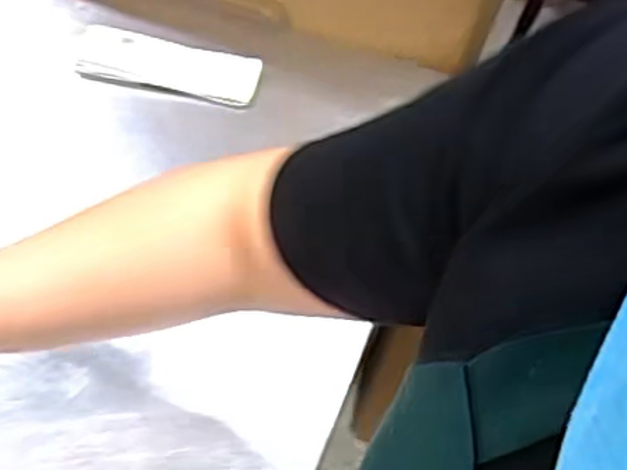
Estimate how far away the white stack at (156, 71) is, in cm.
69.0
